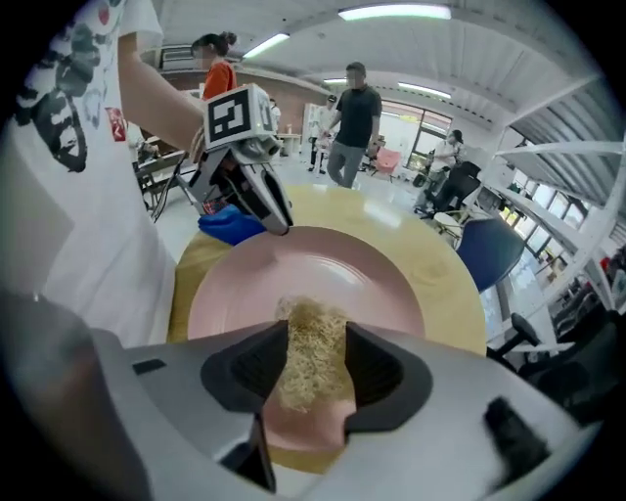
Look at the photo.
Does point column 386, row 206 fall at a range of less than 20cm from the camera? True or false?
False
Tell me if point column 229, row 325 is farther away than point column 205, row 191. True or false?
False
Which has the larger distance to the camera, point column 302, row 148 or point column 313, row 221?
Point column 302, row 148
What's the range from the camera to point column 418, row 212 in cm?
241.5cm
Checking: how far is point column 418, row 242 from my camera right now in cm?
30.2cm
